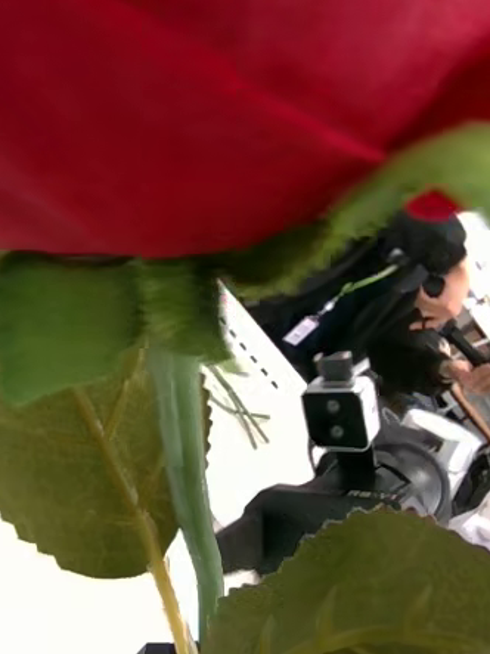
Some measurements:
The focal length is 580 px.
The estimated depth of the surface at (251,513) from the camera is 35 centimetres.
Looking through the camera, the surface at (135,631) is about 49 centimetres away.
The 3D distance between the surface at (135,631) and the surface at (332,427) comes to 29 centimetres.
